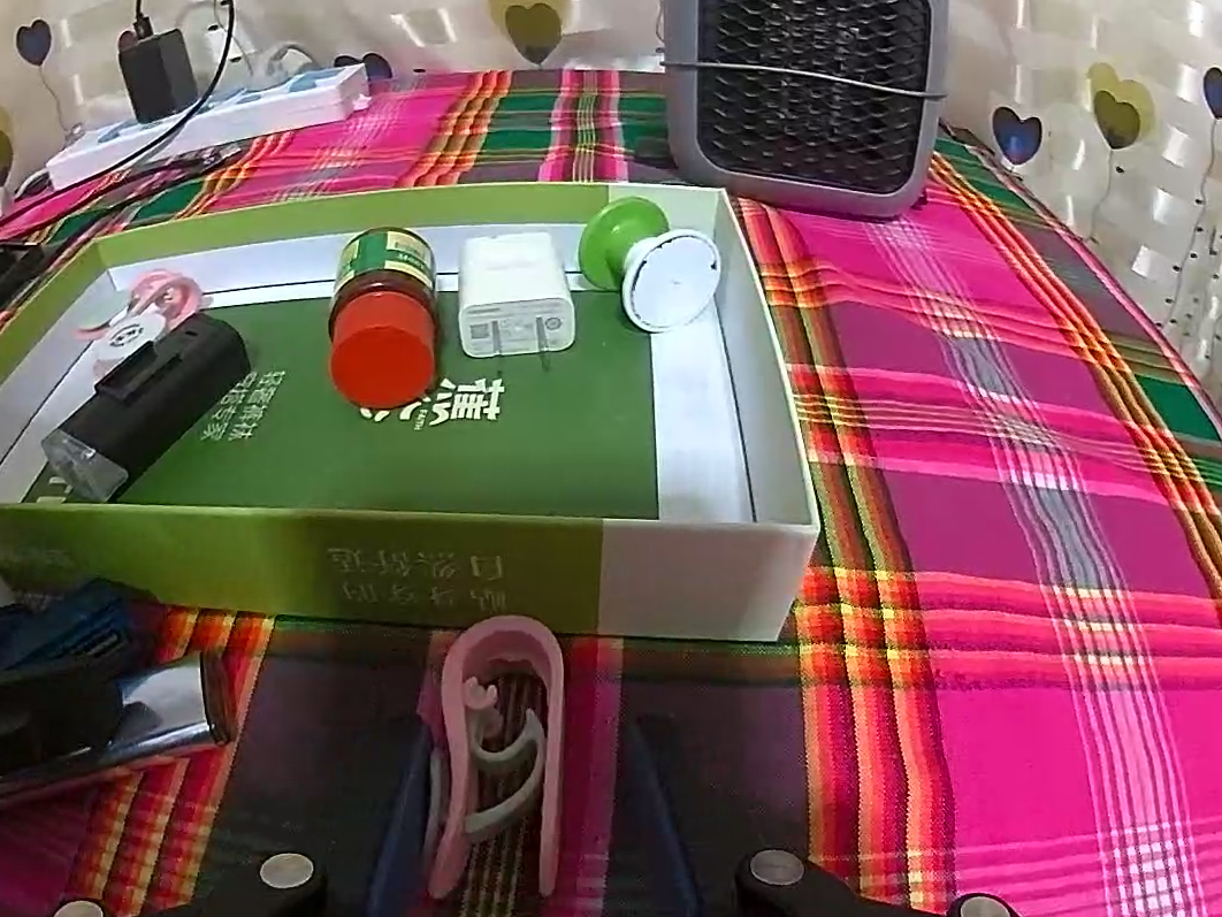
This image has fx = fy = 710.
The real-world distance between the grey mini heater @ <804, 25> and the red cap @ <383, 353> is approximately eight inches.
The z-distance from the camera to the white charger is eight inches.
The camera is separated from the pink clip by five inches.
In reality, the red cap is one inch wide.
